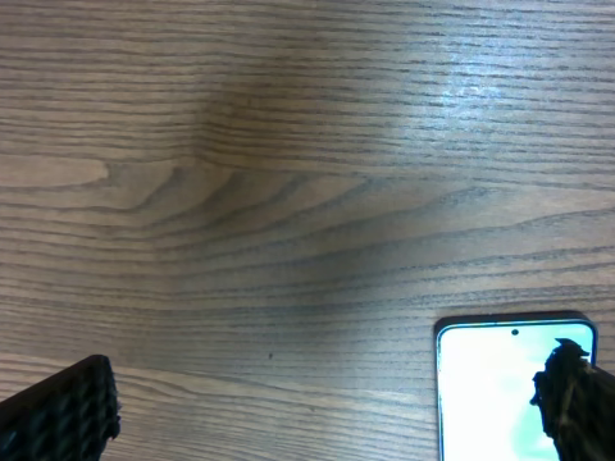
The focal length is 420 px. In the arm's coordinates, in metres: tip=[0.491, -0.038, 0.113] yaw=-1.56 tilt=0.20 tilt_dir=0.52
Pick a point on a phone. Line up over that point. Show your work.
Phone: at (493, 347)
Spot straight below the gripper: (339, 234)
Gap right in the image ≈ 0.081 m
Gap up in the image ≈ -0.056 m
Image right, in the arm's axes = (cos(yaw), sin(yaw)) = (cos(-1.56), sin(-1.56)) = (0.011, -1.000)
Image up, in the arm's axes = (-sin(yaw), cos(yaw)) = (1.000, 0.011)
Move = gap right × image right + gap up × image up = 0.081 × (0.011, -1.000) + (-0.056) × (1.000, 0.011) = (-0.055, -0.082) m
Goal = tip + move = (0.491, -0.038) + (-0.055, -0.082) = (0.436, -0.120) m
Distance to move = √((-0.055)² + (-0.082)²) = 0.099 m
Already lined up (within 0.02 m)? 0.099 ≥ 0.02, so no
